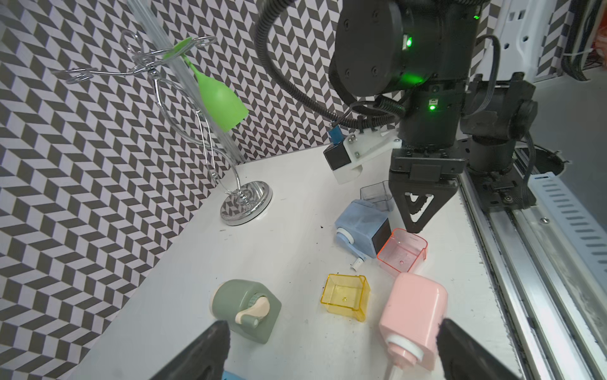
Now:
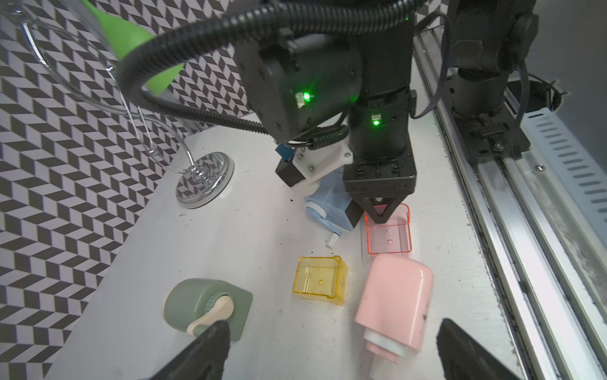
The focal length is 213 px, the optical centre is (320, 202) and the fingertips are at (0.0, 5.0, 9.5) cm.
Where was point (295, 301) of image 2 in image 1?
[319, 314]
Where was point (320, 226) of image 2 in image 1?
[346, 251]
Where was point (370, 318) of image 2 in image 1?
[393, 321]
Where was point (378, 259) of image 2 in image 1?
[401, 276]
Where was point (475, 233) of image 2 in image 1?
[487, 271]
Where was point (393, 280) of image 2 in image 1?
[413, 293]
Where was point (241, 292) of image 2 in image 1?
[274, 298]
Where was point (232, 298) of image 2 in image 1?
[268, 300]
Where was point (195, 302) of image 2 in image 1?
[241, 298]
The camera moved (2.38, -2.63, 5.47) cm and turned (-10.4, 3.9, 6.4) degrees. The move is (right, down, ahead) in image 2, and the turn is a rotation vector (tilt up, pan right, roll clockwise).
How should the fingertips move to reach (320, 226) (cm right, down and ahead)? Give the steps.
Match in image 1: (346, 251)
Lens distortion: small, but non-square pixels can throw off triangulation
Depth by eye: about 32.5 cm
Right of the camera: about -0.1 cm
Down from the camera: about 3.4 cm
Offset = (right, down, depth) - fingertips = (-0.1, 3.4, 32.5) - (0.0, 5.0, 9.5) = (-0.1, -1.6, 23.0) cm
Is that point where the fingertips would close? no
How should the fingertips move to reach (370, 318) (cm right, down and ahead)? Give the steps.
Match in image 1: (393, 321)
Lens distortion: small
With the camera's turn undone = (393, 321) rotated by (10.4, -3.9, -6.4) degrees = (382, 266)
Disparity in y = 266 - 318 = -52 px
Pixels from centre = 266 - 202 = 64 px
Depth = (focal length * move down - pixels from centre * move ahead) / disparity = (213 * (-2.63) - 64 * 5.47) / (-52) = (-560.19 - 350.08) / (-52) = -910.27 / (-52) = 17.5 cm
Right of the camera: about 4.1 cm
Down from the camera: about 8.8 cm
Offset = (right, down, depth) - fingertips = (4.1, 8.8, 17.5) - (0.0, 5.0, 9.5) = (4.1, 3.8, 8.0) cm
Is that point where the fingertips would close? no
